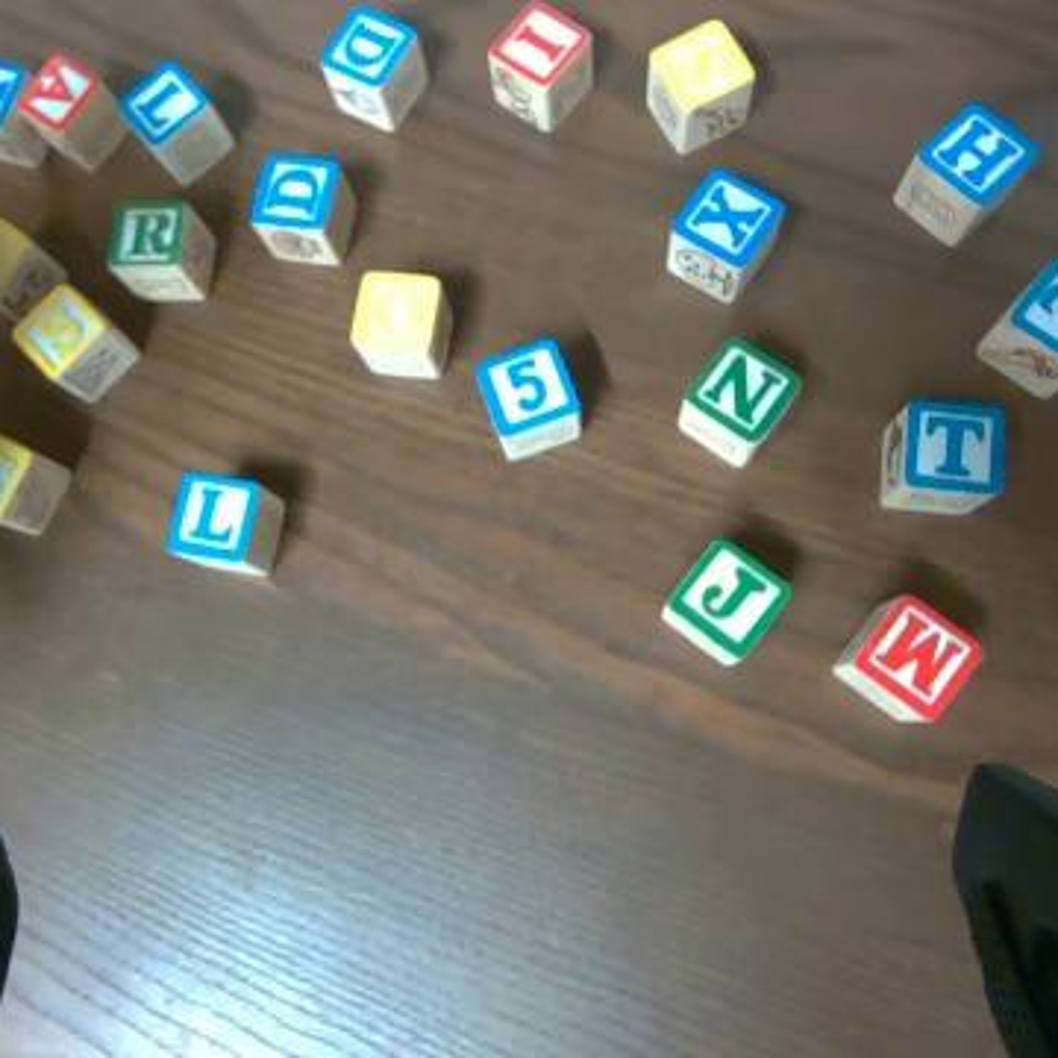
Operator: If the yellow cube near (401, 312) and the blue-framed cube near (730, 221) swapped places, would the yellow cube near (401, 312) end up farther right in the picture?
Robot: Yes
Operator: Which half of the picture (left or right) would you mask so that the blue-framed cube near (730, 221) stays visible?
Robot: Left
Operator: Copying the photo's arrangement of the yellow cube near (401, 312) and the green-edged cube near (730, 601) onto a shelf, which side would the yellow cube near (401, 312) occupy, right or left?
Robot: Left
